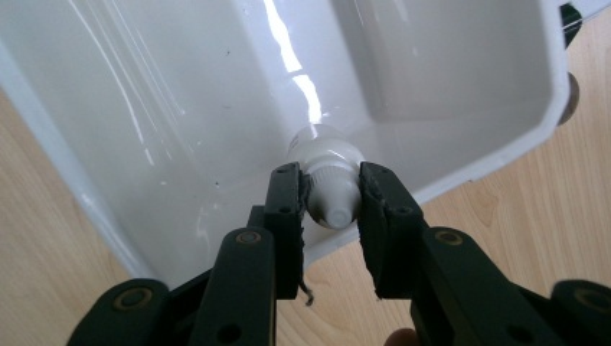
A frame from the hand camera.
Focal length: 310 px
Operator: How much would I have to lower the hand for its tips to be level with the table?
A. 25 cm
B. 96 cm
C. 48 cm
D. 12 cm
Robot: D.
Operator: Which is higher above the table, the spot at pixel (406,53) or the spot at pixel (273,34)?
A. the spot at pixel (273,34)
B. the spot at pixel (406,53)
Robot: B.
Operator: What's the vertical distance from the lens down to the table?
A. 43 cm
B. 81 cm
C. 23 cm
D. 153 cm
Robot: C.
